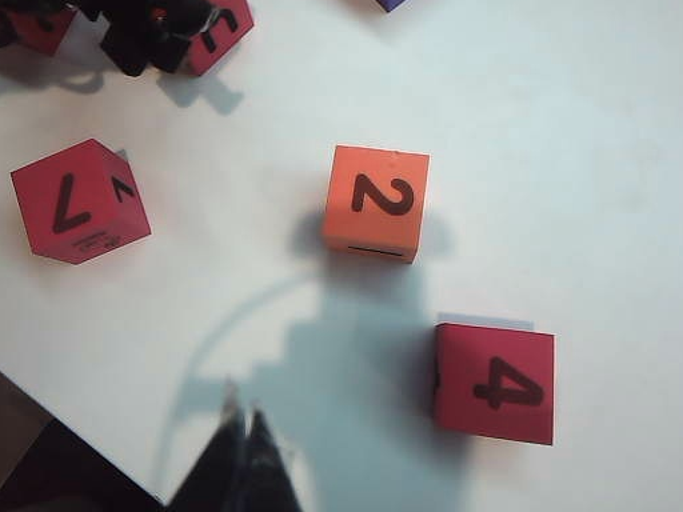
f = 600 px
1. How broad is the red block located at (x=76, y=195) in millimetres? Tell me briefly.
Just about 67 millimetres.
2. Depth reading at the red block located at (x=76, y=195) in millimetres? Tell me briefly.
Roughly 334 millimetres.
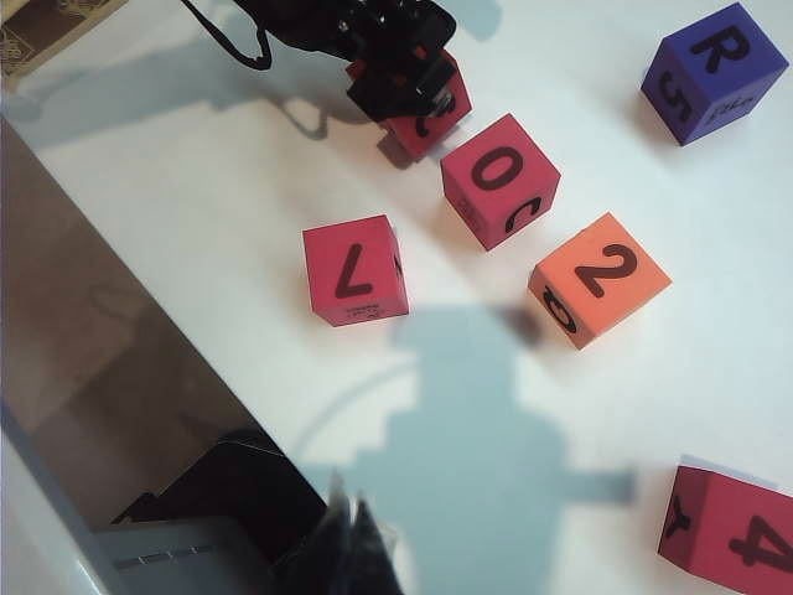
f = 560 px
3. How broad is the orange block located at (x=599, y=275) in millimetres? Tell me briefly.
Just about 62 millimetres.
4. Depth reading at the orange block located at (x=599, y=275) in millimetres? Tell me briefly.
Roughly 304 millimetres.
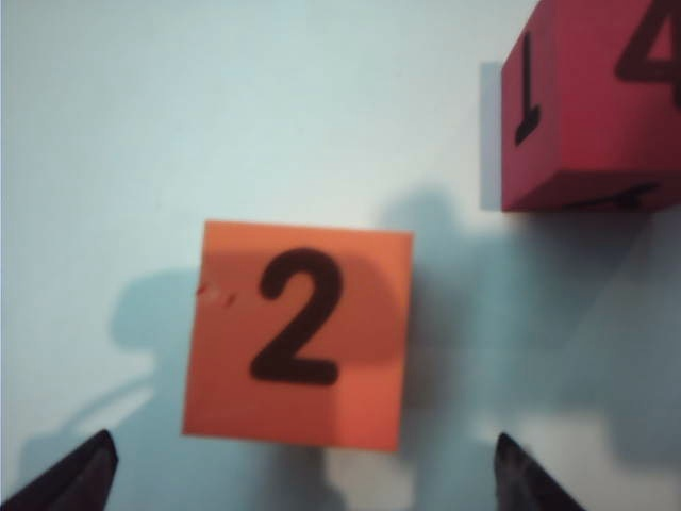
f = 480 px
5. Depth reading at the red block located at (x=592, y=73) in millimetres? Tell me briefly.
Roughly 116 millimetres.
